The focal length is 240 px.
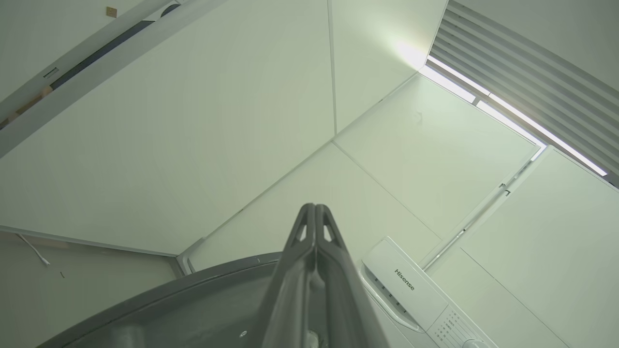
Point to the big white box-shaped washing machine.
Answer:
(411, 285)

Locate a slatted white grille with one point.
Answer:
(532, 68)

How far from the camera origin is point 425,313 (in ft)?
1.33
